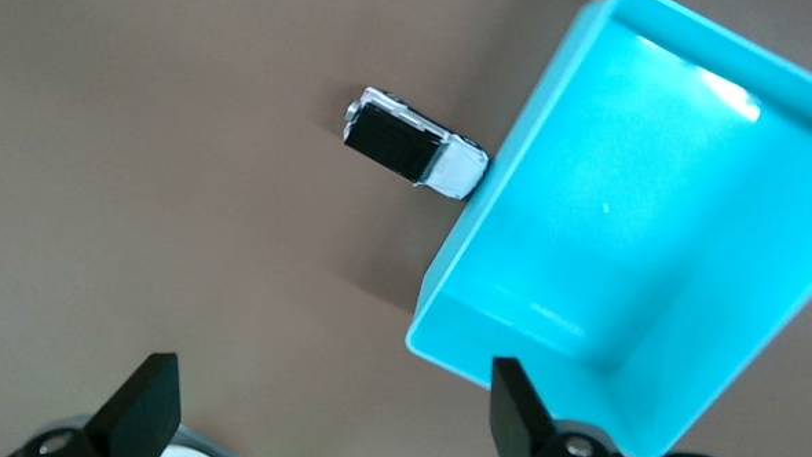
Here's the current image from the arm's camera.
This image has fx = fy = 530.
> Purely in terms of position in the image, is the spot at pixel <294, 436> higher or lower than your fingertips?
The spot at pixel <294, 436> is lower in the image.
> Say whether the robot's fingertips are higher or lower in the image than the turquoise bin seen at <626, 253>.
In the image, the robot's fingertips appear lower than the turquoise bin seen at <626, 253>.
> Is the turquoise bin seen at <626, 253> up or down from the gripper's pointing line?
Go down.
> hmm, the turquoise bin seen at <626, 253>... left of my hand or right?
I'm going with right.
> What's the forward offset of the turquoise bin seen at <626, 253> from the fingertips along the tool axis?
328 mm.
